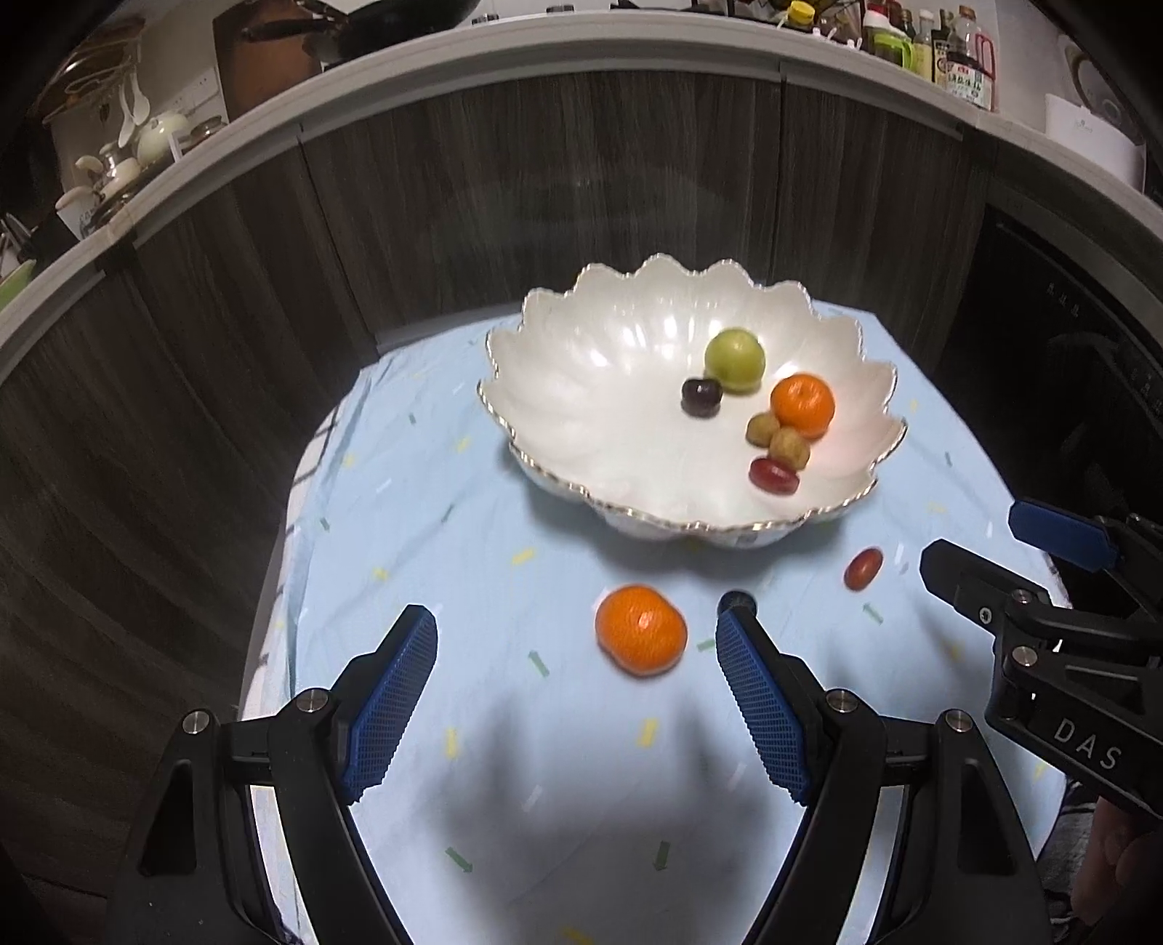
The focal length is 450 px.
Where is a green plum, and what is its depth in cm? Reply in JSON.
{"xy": [736, 362], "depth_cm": 30.6}
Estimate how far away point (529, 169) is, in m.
0.424
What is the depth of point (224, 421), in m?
0.636
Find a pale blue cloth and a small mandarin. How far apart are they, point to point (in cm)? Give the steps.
Pale blue cloth: pixel (559, 782), depth ≈ 17.9 cm
Small mandarin: pixel (640, 628), depth ≈ 19.0 cm
Offset in the image plane ≈ 8.5 cm
Depth offset = 19.0 − 17.9 = 1.1 cm
Distance = √(offset in the image plane² + depth offset²) = √(8.5² + 1.1²) = 8.6 cm
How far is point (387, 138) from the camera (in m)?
0.361
